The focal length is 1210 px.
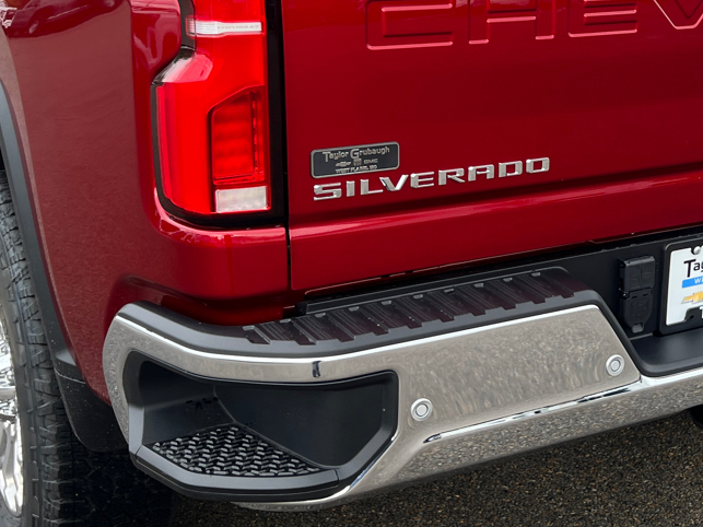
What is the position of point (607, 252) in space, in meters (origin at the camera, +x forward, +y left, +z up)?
(2.13, -0.45, 0.02)

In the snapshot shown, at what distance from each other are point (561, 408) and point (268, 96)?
69 centimetres

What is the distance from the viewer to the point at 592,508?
116 inches

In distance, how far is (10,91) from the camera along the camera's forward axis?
2337mm

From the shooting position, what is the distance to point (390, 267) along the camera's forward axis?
6.39 feet

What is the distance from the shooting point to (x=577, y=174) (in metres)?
2.05

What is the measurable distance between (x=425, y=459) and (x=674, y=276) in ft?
2.00

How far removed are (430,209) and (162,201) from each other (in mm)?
413

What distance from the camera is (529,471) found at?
314 cm

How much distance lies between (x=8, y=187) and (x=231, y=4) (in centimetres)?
105

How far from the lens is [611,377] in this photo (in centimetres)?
201

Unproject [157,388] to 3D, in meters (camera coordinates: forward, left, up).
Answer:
(2.03, 0.30, -0.19)

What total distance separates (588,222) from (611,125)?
18cm

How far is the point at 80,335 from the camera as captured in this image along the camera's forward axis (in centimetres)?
223

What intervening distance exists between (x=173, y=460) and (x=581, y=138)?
32.8 inches

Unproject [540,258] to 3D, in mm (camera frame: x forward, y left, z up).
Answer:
(2082, -327, 7)

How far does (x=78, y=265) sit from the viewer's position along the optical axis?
7.19ft

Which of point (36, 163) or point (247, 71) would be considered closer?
point (247, 71)

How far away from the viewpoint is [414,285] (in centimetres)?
199

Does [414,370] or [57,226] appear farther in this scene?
[57,226]

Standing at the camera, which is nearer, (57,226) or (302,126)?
(302,126)
